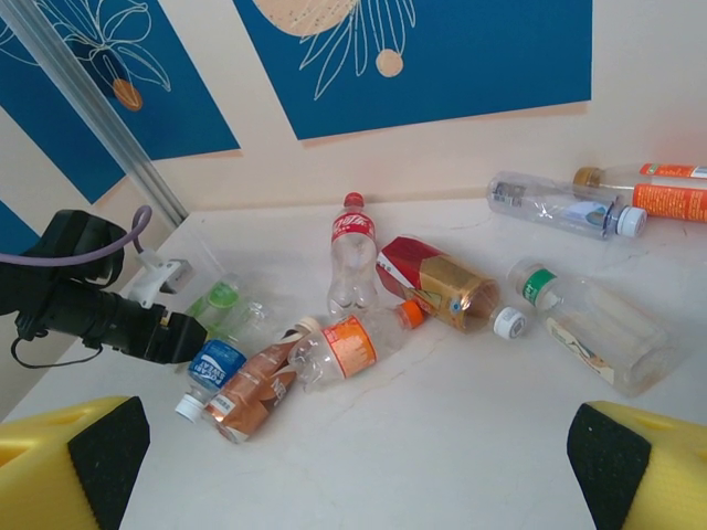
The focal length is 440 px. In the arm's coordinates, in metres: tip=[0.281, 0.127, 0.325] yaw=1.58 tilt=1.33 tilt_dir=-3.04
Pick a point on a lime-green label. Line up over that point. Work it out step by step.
Lime-green label: at (536, 282)
Where the gripper would land: below the picture
Error right in the picture ≈ 0.102 m
Error up in the picture ≈ 0.273 m
Picture right, in the arm's axes = (cos(yaw), sin(yaw)) = (cos(1.58), sin(1.58)) = (-0.009, 1.000)
Picture up, in the arm's axes = (-sin(yaw), cos(yaw)) = (-1.000, -0.009)
Move = error right × picture right + error up × picture up = 0.102 × (-0.009, 1.000) + 0.273 × (-1.000, -0.009) = (-0.274, 0.100) m
Target = tip + move = (0.281, 0.127) + (-0.274, 0.100) = (0.007, 0.227) m
Distance to move = √((-0.274)² + 0.100²) = 0.292 m
Lined up to begin with (within 0.02 m)? 0.292 ≥ 0.02, so no
